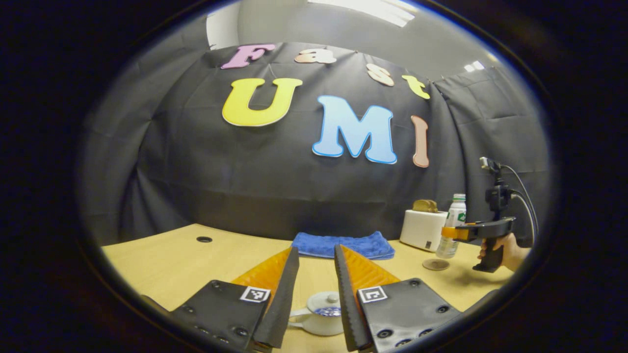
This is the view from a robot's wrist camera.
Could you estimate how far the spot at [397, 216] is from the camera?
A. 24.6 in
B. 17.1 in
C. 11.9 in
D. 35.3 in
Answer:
A. 24.6 in
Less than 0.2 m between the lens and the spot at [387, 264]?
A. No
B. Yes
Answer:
A. No
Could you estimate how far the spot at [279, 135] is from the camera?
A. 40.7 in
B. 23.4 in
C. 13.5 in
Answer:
B. 23.4 in
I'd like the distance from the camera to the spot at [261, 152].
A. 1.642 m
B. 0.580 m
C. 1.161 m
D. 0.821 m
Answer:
B. 0.580 m
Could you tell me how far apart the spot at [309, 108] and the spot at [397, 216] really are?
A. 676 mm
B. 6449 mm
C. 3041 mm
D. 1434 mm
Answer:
A. 676 mm
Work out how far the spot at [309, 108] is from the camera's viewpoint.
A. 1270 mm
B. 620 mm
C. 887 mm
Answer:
B. 620 mm
